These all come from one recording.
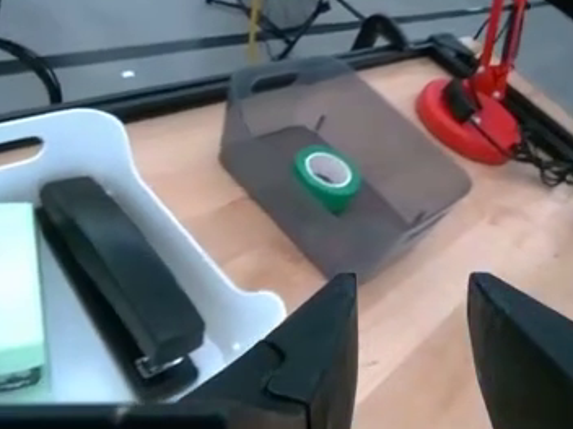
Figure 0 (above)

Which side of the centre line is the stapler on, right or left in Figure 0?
left
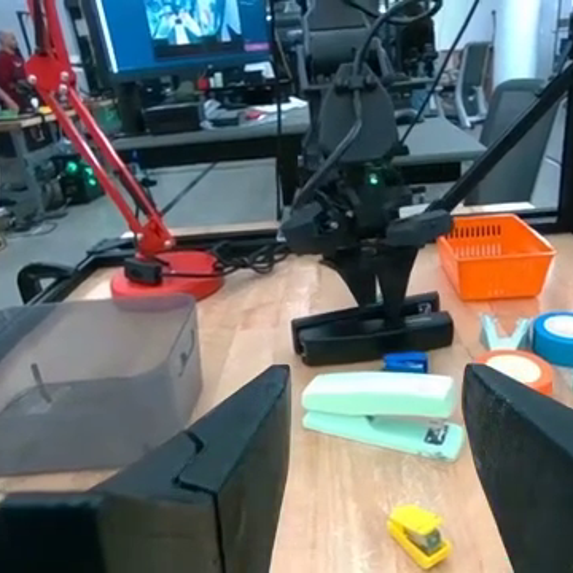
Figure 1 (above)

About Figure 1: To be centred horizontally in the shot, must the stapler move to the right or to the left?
left
